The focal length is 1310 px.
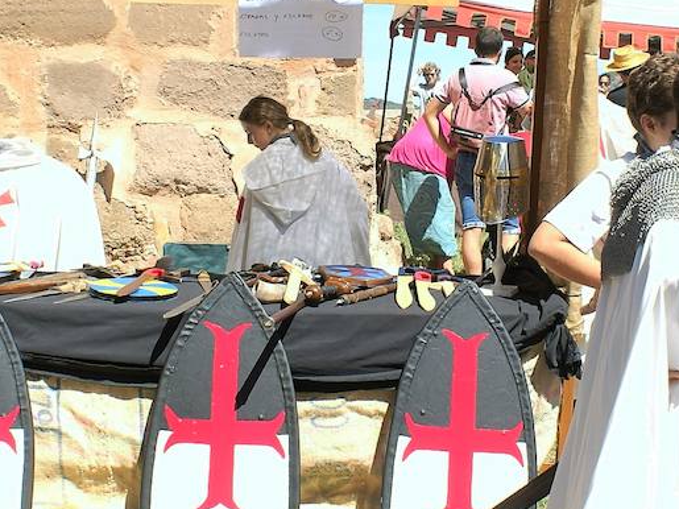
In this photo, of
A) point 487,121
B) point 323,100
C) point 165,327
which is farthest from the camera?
point 487,121

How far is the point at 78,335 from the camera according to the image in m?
4.83

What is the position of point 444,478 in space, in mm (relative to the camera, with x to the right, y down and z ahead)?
(389, 819, 4877)

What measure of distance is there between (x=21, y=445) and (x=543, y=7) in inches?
102

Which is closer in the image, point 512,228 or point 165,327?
point 165,327

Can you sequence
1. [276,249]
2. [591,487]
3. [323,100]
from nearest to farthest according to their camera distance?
[591,487] → [276,249] → [323,100]

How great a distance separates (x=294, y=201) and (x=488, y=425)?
177 cm

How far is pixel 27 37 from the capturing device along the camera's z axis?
758 cm

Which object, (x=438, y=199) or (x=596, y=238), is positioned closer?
(x=596, y=238)

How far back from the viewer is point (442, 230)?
360 inches

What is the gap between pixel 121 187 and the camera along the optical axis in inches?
299

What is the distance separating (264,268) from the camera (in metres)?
5.46

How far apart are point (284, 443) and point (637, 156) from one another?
2.05 meters

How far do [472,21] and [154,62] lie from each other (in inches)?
219

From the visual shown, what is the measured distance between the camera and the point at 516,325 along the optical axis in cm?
498

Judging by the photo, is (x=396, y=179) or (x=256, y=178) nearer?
(x=256, y=178)

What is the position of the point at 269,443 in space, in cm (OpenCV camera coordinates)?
(-25, 69, 482)

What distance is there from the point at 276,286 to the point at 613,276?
2094 mm

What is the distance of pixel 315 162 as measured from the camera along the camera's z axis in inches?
247

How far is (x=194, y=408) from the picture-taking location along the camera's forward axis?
15.7 feet

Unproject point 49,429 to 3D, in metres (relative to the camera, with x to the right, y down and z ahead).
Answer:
(-1.07, 0.64, 4.88)

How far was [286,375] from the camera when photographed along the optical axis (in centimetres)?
480

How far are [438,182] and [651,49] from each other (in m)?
3.97
